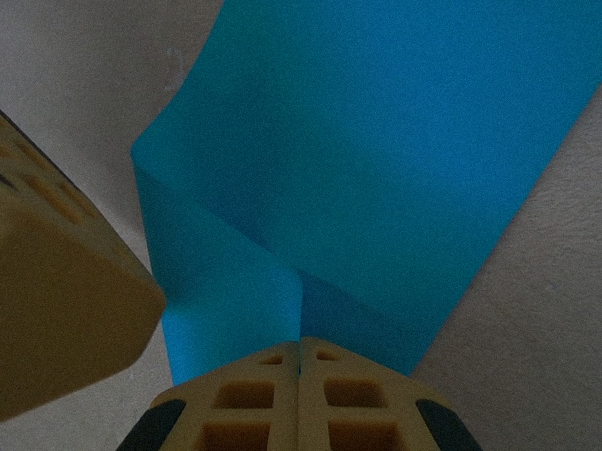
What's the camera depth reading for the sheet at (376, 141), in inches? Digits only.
3.5
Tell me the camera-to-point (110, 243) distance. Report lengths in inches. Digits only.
2.8
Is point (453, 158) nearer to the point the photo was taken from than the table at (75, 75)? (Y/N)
Y
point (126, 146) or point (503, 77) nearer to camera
point (503, 77)
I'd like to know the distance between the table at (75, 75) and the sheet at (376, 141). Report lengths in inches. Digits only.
4.6
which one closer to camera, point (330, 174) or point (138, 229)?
point (330, 174)
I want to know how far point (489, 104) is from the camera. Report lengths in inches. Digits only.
3.1
